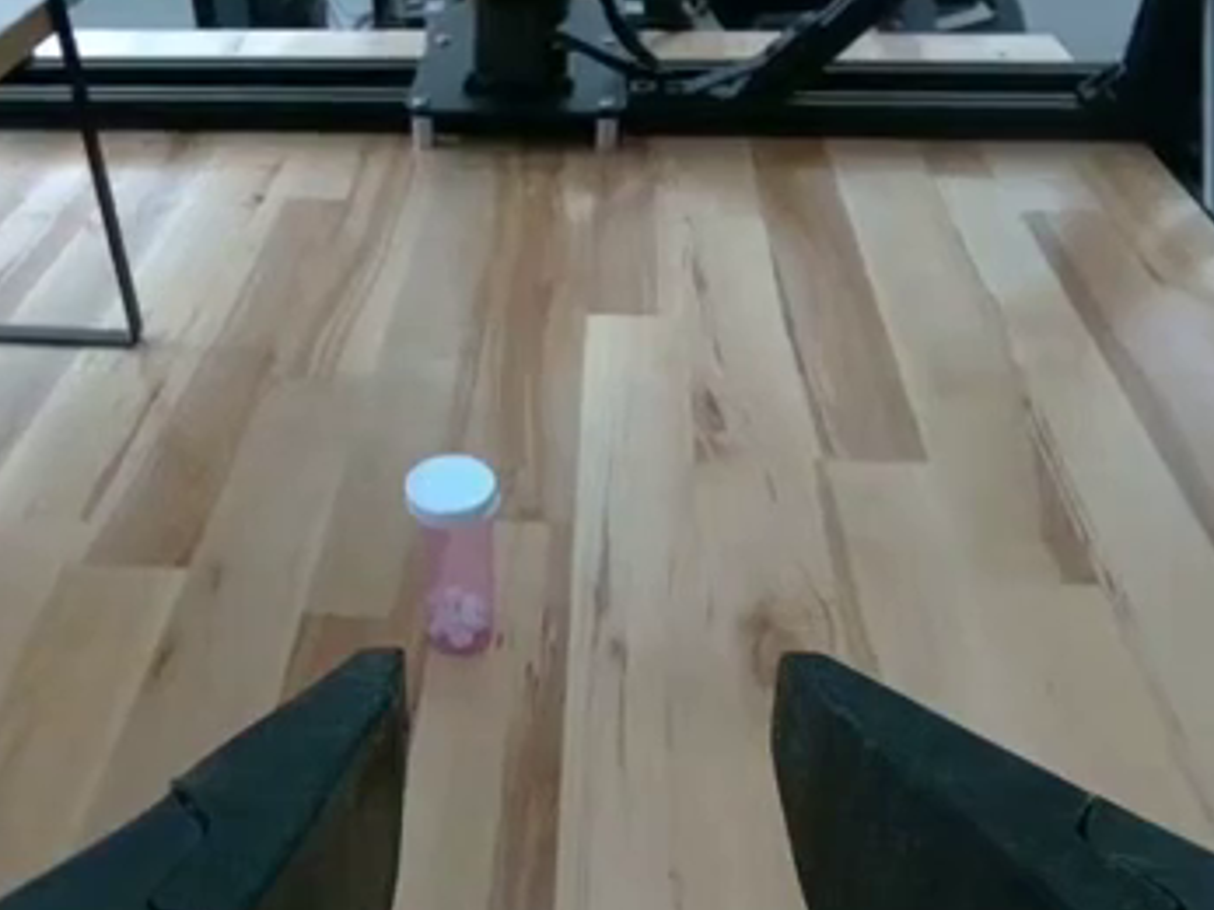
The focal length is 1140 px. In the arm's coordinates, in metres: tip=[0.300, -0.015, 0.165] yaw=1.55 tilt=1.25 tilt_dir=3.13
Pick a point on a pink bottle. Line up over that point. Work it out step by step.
Pink bottle: pixel (456, 554)
Spot straight below the gripper: below the picture
Offset right in the picture ≈ -0.030 m
Offset up in the picture ≈ 0.178 m
Picture right, in the arm's axes = (cos(yaw), sin(yaw)) = (cos(1.55), sin(1.55)) = (0.021, 1.000)
Picture up, in the arm's axes = (-sin(yaw), cos(yaw)) = (-1.000, 0.021)
Move = offset right × picture right + offset up × picture up = -0.030 × (0.021, 1.000) + 0.178 × (-1.000, 0.021) = (-0.179, -0.026) m
Target = tip + move = (0.300, -0.015) + (-0.179, -0.026) = (0.121, -0.041) m
Length of the move = √((-0.179)² + (-0.026)²) = 0.181 m
Lined up before the move (within 0.02 m)? 0.181 ≥ 0.02, so no
